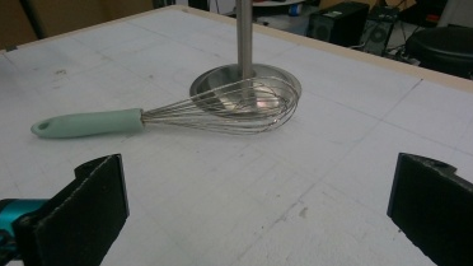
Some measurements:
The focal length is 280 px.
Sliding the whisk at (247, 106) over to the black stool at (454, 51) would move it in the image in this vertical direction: up.
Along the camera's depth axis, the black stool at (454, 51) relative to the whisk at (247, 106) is farther.
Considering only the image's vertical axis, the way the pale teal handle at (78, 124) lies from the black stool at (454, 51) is down.
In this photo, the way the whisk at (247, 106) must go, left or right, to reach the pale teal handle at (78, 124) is left.
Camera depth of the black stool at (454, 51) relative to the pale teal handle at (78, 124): farther.
